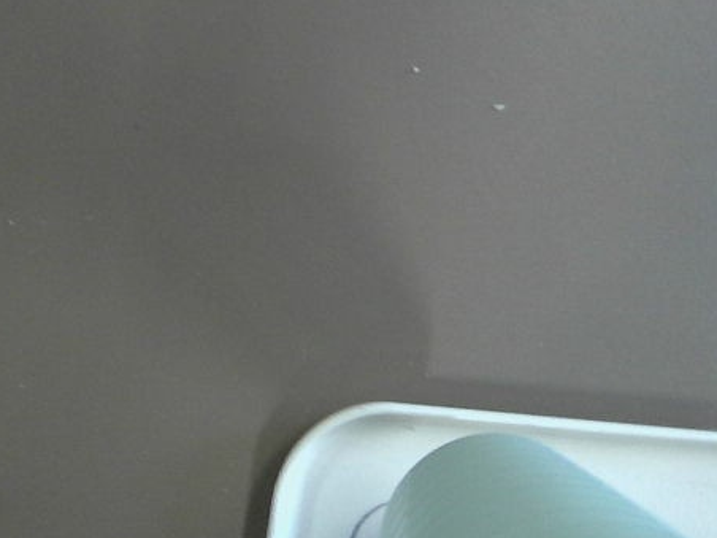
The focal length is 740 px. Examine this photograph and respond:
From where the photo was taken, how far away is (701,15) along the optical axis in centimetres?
25.7

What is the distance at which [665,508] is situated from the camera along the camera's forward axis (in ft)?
0.896

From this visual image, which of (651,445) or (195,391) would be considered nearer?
(195,391)

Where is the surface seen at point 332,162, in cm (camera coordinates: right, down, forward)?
(-0.9, -3.5, 24.0)

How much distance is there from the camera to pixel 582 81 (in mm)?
252

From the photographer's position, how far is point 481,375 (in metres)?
0.257

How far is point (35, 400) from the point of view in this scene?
0.764 ft

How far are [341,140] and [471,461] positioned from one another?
4.28 inches

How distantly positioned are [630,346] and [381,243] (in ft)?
0.321

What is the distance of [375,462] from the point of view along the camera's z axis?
25.3 cm

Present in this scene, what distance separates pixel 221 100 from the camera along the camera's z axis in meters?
0.232

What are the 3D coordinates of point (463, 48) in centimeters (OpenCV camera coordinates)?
(3.5, -7.3, 24.4)

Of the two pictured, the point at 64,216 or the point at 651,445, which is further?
the point at 651,445

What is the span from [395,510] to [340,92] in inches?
5.11

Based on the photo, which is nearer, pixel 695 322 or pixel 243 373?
pixel 243 373

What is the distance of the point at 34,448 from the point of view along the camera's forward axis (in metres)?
0.234

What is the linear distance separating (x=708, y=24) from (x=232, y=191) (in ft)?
0.572

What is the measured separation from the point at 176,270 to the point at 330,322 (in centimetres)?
5.3

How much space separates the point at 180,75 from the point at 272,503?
144mm

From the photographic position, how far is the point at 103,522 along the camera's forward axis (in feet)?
0.790

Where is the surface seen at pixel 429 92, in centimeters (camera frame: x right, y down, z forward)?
(2.3, -5.8, 24.4)
